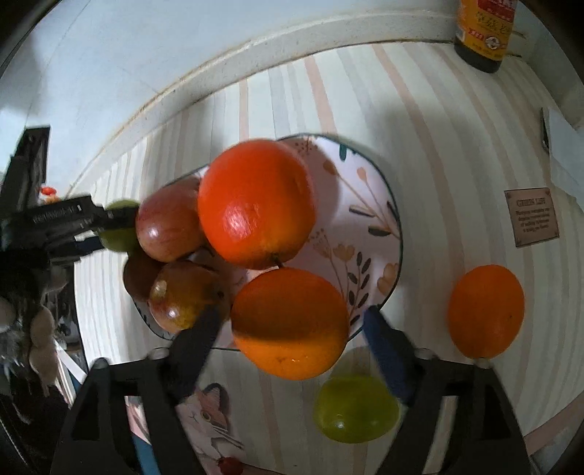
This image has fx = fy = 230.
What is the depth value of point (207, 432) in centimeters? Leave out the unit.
19

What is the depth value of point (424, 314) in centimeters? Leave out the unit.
14

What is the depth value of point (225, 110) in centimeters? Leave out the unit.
22

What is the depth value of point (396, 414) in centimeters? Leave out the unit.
11

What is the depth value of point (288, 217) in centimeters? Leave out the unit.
11

